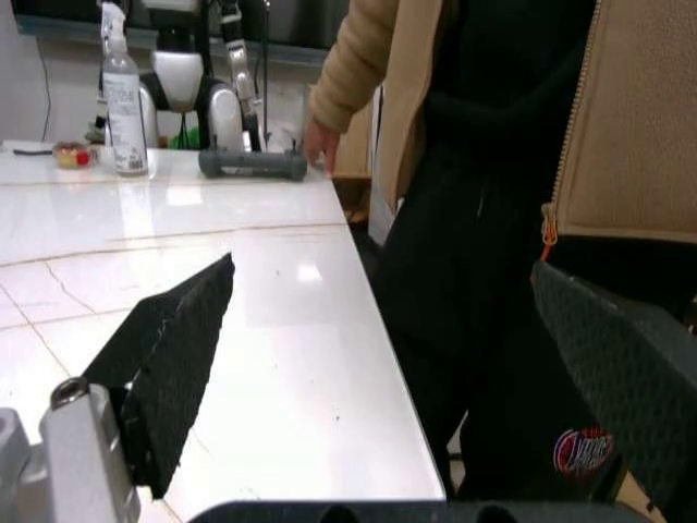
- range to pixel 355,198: 93.5 in
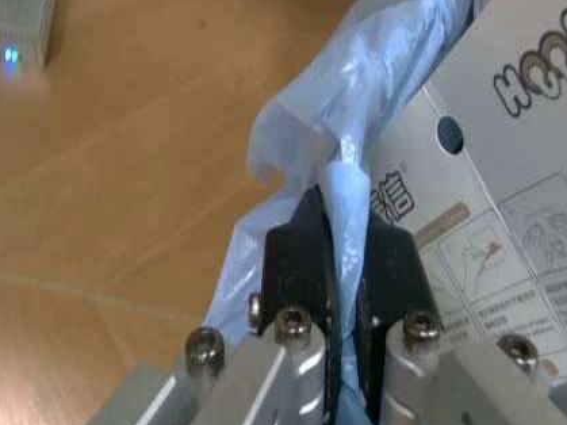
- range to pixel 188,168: 23.8 in
